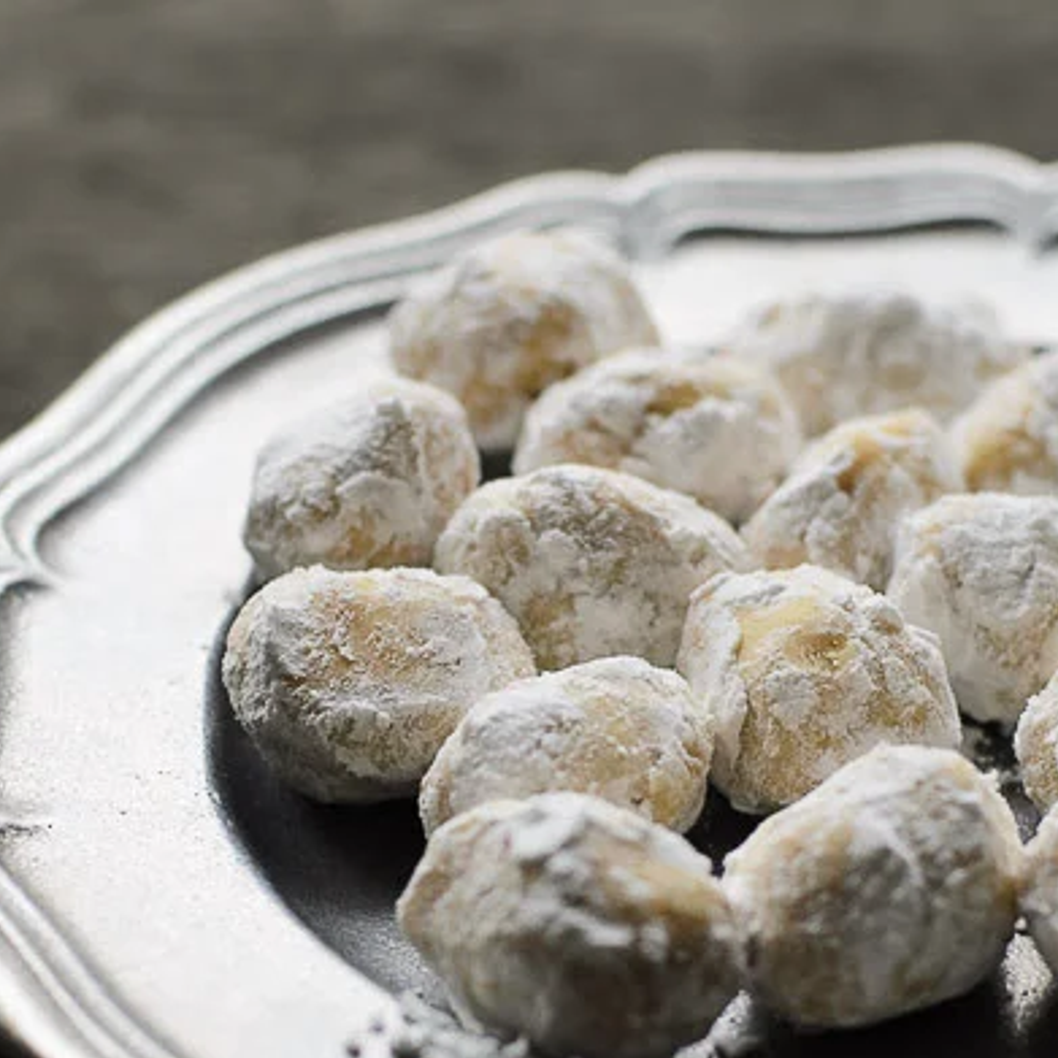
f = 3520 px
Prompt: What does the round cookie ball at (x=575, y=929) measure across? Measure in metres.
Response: 0.032 m

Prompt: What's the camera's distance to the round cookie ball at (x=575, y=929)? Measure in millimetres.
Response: 328 mm

